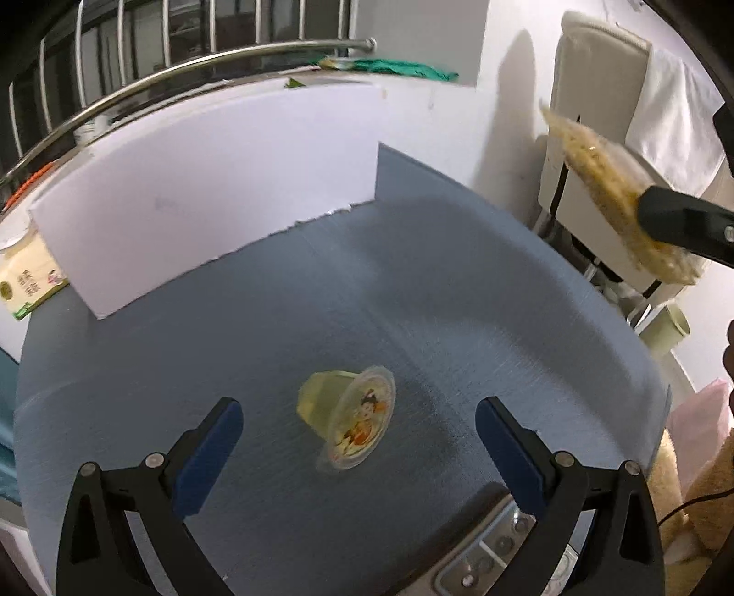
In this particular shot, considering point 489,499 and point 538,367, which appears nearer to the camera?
point 489,499

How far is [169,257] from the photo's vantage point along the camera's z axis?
0.577 ft

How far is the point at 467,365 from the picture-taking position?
0.16 m

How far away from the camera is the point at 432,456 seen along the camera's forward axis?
125 millimetres

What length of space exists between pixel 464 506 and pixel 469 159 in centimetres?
75.0

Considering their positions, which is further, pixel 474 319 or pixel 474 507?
pixel 474 319

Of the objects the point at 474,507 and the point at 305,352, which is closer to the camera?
the point at 474,507

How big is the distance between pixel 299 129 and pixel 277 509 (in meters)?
0.23

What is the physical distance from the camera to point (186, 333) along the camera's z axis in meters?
0.16

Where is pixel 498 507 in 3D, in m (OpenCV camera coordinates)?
(0.064, 0.089, 0.099)

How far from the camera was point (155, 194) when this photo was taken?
136mm

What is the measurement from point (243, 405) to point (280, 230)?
15.1cm

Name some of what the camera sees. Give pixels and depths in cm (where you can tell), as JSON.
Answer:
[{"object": "tabletop", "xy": [459, 299], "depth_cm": 19.1}, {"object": "jelly cup", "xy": [348, 416]}]

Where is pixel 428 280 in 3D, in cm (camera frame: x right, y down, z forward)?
(4.8, -2.7, 20.0)

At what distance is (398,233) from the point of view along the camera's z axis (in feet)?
0.76

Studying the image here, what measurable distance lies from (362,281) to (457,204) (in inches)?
6.46

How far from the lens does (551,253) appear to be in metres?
0.24

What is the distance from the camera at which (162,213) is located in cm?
14.9
